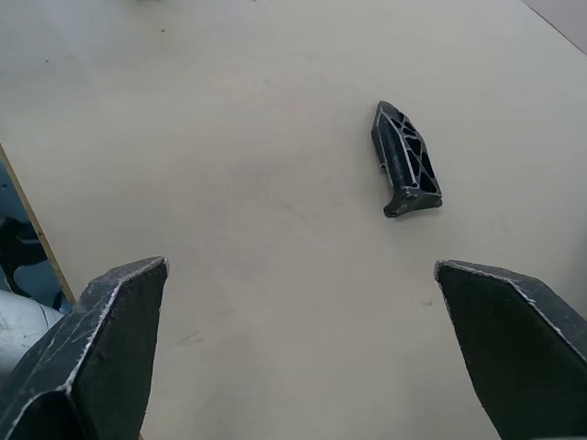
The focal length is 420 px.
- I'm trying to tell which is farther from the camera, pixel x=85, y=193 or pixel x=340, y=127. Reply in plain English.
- Probably pixel x=340, y=127.
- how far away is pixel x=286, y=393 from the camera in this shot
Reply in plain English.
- The camera is 15.0 centimetres from pixel x=286, y=393.
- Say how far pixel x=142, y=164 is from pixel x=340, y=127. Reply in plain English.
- approx 10.6 centimetres
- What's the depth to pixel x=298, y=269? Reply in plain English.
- Depth: 17.9 centimetres.
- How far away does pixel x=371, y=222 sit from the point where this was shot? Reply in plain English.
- Approximately 20.0 centimetres.
